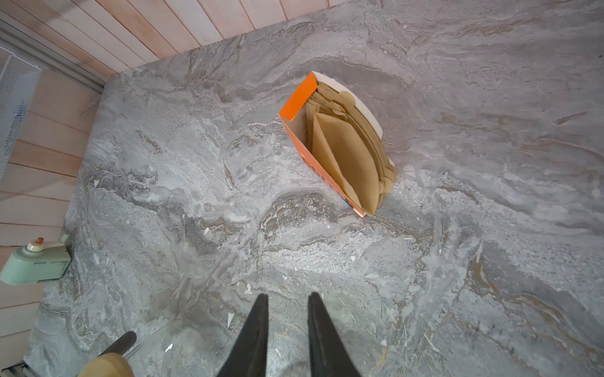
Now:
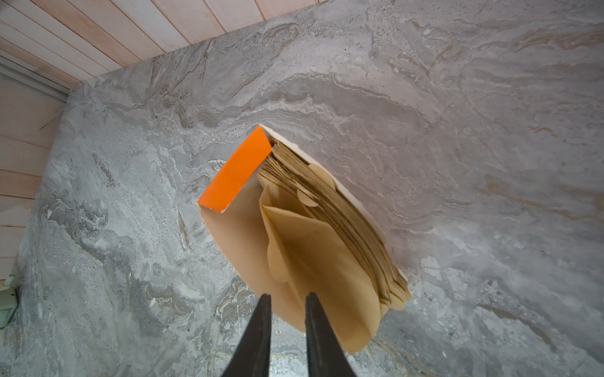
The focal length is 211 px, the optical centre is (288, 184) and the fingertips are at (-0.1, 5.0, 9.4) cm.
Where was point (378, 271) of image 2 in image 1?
[378, 160]
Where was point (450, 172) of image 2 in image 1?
[420, 113]
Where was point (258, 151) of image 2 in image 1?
[310, 87]
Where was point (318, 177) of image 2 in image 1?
[345, 99]
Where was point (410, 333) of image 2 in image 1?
[397, 211]
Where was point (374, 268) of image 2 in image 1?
[375, 158]
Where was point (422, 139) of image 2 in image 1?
[402, 95]
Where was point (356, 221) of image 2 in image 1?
[367, 126]
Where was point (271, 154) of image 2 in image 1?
[316, 90]
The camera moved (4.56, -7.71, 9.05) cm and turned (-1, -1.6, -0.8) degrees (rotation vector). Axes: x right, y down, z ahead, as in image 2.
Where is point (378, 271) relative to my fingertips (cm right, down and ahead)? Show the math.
In image 1: (378, 160)
Lens distortion: small
Without the rotation = (378, 160) rotated by (1, 1.6, 0.8) degrees = (386, 157)
Shift in y = 157 − 271 = -114 px
Pixels from centre = 157 − 184 = -27 px
Depth = (focal length × move down − pixels from centre × move ahead) / shift = (211 × (-7.71) − (-27) × 9.05) / (-114) = (-1626.81 − (-244.35)) / (-114) = -1382.46 / (-114) = 12.1 cm
Right of the camera ≈ 5.3 cm
Down from the camera ≈ 4.7 cm
From the fingertips = (right, down, depth) − fingertips = (5.3, 4.7, 12.1) − (-0.1, 5.0, 9.4) = (5.4, -0.3, 2.7) cm
Would closing now pinch that exact spot? no
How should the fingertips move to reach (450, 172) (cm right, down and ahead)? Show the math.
In image 1: (420, 113)
Lens distortion: small, but non-square pixels can throw off triangulation
Estimated depth ≈ 16.8 cm
Right of the camera = (x − centre x) × depth / focal length = (450 − 288) × 16.8 / 211 = 12.9 cm
Down from the camera = (y − centre y) × depth / focal length = (172 − 184) × 16.8 / 211 = -1.0 cm
From the fingertips = (right, down, depth) − fingertips = (12.9, -1.0, 16.8) − (-0.1, 5.0, 9.4) = (13.0, -6.0, 7.4) cm
Would closing now pinch that exact spot? no
